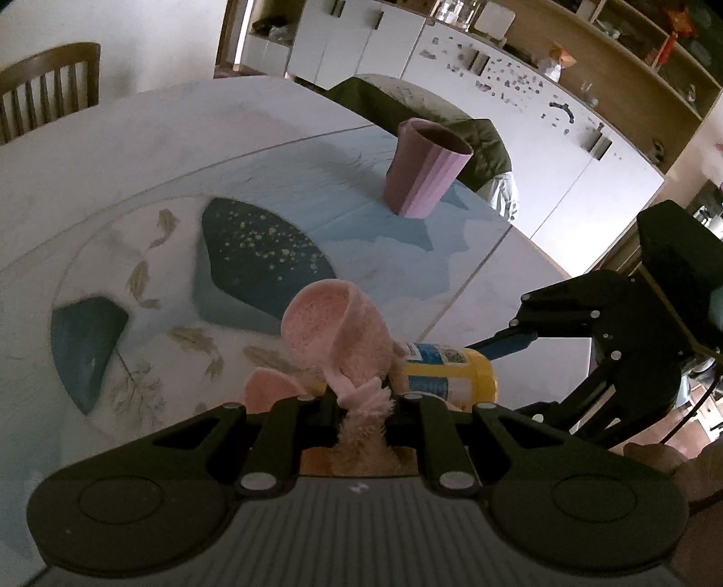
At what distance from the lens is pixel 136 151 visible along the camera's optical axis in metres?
0.322

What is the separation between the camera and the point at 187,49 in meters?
0.916

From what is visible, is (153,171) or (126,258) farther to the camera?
(153,171)

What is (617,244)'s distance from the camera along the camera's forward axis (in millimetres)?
1702

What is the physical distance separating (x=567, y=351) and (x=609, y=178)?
174.0 cm

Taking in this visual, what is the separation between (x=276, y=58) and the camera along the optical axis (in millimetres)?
2223

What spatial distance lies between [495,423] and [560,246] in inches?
85.07

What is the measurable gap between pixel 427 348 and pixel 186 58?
1.427 meters

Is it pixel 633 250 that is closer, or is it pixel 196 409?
pixel 196 409

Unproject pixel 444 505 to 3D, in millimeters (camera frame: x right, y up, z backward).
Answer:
(15, -36, -50)

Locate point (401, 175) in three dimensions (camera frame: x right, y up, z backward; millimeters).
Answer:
(46, 139, -358)

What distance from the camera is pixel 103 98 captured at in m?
0.783

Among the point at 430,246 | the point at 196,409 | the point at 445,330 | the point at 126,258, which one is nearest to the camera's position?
the point at 196,409

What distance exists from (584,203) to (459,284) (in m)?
1.818

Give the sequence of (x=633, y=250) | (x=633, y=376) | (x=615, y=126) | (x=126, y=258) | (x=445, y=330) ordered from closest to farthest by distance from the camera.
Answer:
(x=633, y=376)
(x=126, y=258)
(x=445, y=330)
(x=615, y=126)
(x=633, y=250)

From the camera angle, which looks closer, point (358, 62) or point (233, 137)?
point (233, 137)

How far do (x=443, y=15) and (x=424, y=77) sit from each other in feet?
1.567

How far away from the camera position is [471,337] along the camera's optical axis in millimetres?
311

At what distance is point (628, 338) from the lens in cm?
16.2

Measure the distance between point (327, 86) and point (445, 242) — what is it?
7.699 feet

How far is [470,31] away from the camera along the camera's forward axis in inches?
61.87

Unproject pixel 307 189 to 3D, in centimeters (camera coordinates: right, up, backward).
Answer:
(-5.8, 12.6, -36.7)

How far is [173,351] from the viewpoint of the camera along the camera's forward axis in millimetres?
210
